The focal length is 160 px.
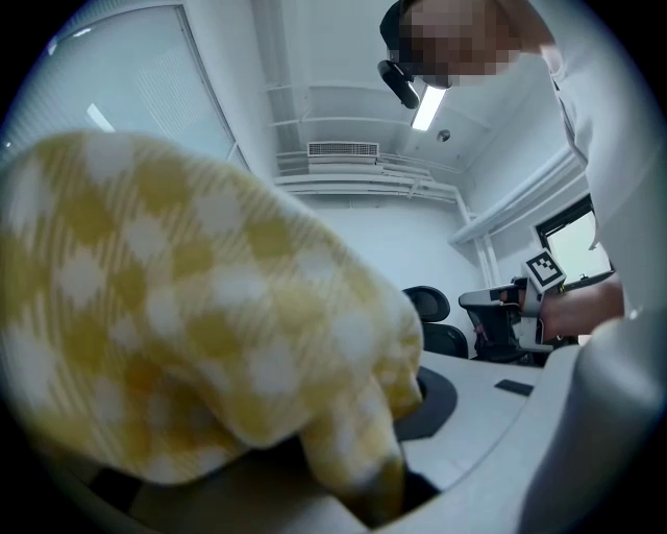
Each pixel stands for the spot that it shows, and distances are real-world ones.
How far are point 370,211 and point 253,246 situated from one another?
2.625m

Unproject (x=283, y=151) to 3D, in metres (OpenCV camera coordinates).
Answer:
(-0.835, -1.893, 2.175)

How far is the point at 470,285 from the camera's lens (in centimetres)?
211.9

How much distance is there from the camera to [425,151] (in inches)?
81.92

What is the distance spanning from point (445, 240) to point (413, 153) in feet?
5.170

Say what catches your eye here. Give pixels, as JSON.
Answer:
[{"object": "garment", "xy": [187, 314]}]

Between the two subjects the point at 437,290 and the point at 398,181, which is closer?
the point at 437,290

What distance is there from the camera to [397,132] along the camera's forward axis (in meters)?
1.872

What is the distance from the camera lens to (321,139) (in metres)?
2.023

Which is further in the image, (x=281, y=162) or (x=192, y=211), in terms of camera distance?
(x=281, y=162)

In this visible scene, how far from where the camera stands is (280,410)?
0.073m

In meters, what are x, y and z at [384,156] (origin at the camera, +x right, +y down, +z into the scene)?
(0.730, -1.645, 2.013)

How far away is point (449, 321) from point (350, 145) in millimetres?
2761

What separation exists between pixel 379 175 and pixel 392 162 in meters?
0.452

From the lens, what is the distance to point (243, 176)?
3.21 inches

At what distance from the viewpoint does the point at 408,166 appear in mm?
2072

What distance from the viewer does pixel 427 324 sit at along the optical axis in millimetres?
578

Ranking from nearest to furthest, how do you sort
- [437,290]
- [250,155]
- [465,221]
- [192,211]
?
[192,211] → [437,290] → [250,155] → [465,221]
